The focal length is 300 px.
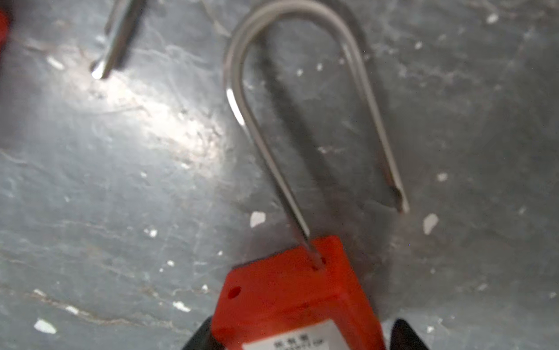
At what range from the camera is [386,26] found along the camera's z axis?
0.200ft

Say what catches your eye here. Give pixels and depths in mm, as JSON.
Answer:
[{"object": "red padlock", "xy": [300, 310], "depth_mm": 76}]

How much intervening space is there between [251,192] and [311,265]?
0.99 inches

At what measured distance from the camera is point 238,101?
0.07 m

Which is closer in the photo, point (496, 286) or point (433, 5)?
point (433, 5)

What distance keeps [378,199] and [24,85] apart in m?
0.09

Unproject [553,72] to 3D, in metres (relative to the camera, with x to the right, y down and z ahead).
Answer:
(0.062, -0.022, 0.061)

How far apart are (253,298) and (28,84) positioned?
7.4 cm

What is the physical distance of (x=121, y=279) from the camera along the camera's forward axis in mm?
108

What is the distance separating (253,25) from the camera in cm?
6.4

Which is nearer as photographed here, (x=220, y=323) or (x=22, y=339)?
(x=220, y=323)

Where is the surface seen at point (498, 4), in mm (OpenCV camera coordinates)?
(45, -33, 57)

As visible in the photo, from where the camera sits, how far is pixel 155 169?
8.5 centimetres

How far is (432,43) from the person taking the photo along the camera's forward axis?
0.06m

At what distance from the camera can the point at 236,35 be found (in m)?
0.07

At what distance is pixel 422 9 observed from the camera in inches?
2.31

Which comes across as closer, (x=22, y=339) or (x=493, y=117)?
(x=493, y=117)
